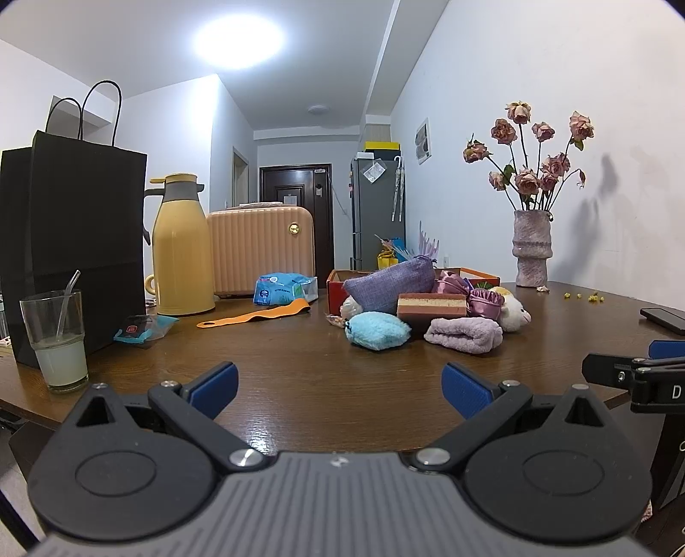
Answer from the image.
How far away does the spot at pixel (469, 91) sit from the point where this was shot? 5.1 ft
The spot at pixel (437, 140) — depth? 7.2 ft
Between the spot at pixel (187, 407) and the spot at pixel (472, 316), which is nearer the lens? the spot at pixel (187, 407)
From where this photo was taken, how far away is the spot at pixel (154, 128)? 8.8 ft
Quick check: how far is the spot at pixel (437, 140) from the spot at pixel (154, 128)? 9.3 ft
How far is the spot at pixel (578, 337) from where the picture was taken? 1.3 ft
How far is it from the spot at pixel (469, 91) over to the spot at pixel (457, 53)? 1.1 ft
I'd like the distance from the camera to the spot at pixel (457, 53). 5.1 ft
